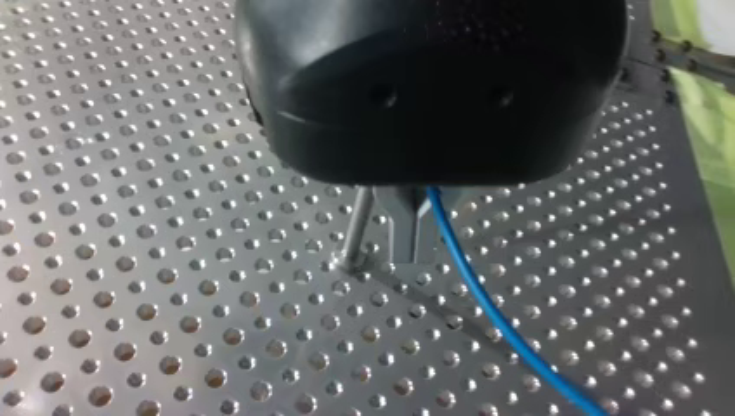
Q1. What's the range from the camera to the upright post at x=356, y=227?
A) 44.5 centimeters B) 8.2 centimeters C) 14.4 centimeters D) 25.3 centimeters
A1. D) 25.3 centimeters

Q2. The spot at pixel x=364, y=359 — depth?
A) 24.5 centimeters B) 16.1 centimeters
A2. A) 24.5 centimeters

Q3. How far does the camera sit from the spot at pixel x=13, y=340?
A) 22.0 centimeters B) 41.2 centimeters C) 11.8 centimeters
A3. A) 22.0 centimeters

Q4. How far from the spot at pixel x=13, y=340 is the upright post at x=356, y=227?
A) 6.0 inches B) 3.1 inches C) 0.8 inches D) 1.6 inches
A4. A) 6.0 inches

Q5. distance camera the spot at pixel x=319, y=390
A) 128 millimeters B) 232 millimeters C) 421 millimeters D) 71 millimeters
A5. B) 232 millimeters

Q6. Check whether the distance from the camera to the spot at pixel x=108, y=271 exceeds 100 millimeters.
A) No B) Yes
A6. B) Yes

